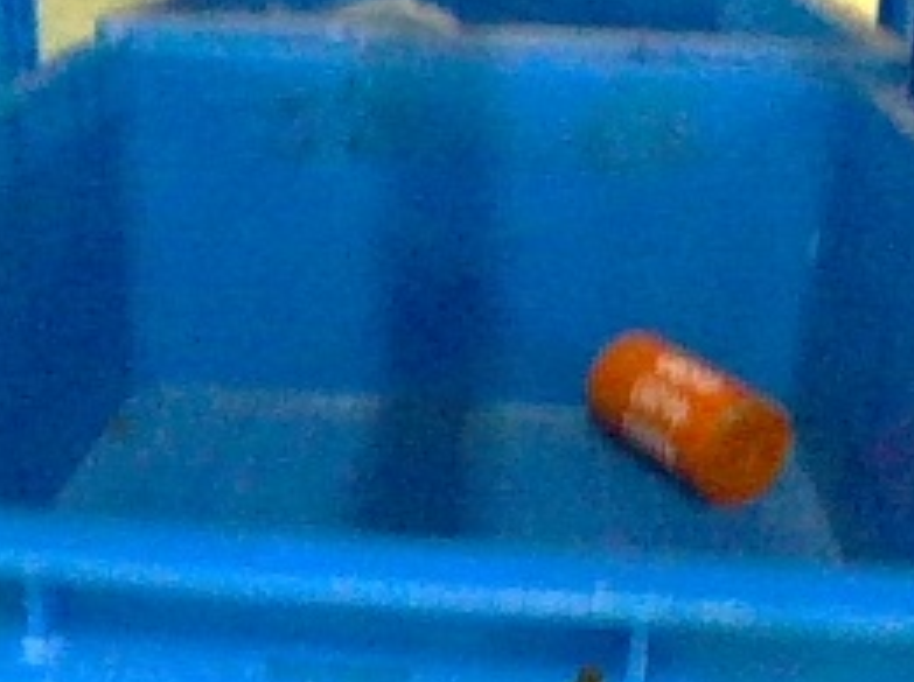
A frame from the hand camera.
physical length of the orange cap (metres):
0.087
width of the orange cap (metres):
0.046
